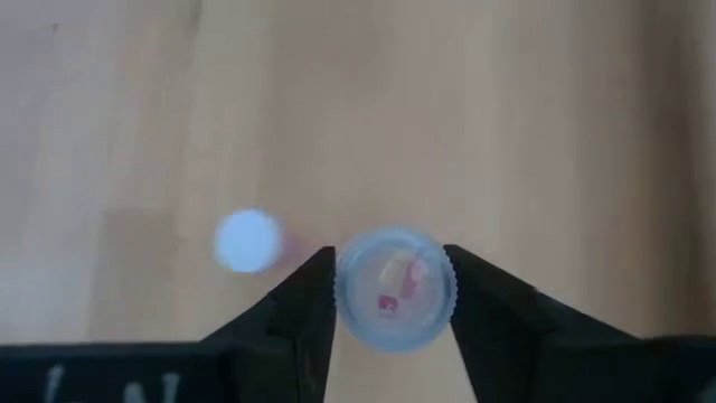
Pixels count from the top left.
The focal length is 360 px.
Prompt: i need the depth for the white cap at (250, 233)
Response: It's 6.0in away.

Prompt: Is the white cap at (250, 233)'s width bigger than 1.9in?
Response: no

